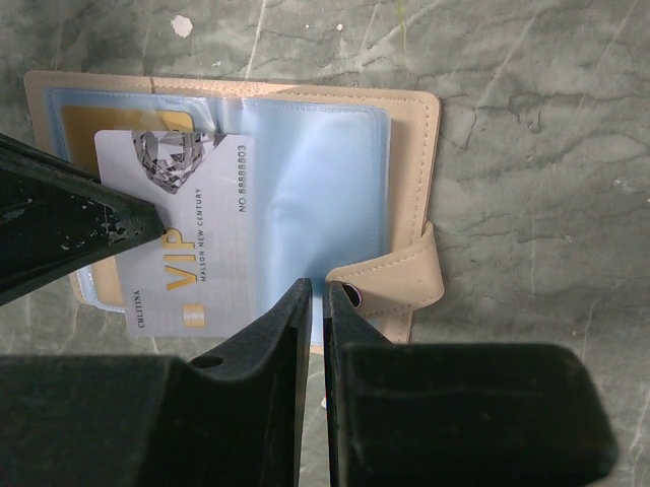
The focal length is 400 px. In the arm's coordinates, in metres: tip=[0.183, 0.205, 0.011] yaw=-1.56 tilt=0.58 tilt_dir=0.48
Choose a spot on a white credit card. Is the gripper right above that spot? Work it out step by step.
White credit card: at (184, 281)
Going straight down, the gripper lands at: (329, 278)
Error right in the picture: about -0.058 m
Error up in the picture: about -0.003 m
Picture right, in the arm's axes = (cos(yaw), sin(yaw)) = (cos(-1.56), sin(-1.56)) = (0.011, -1.000)
Picture up, in the arm's axes = (-sin(yaw), cos(yaw)) = (1.000, 0.011)
Move = error right * picture right + error up * picture up = -0.058 * (0.011, -1.000) + (-0.003) * (1.000, 0.011) = (-0.004, 0.058) m
New position = tip + move = (0.183, 0.205) + (-0.004, 0.058) = (0.179, 0.263) m
Length of the move = sqrt((-0.004)^2 + 0.058^2) = 0.058 m
Lined up (within 0.02 m)? 0.058 >= 0.02, so no
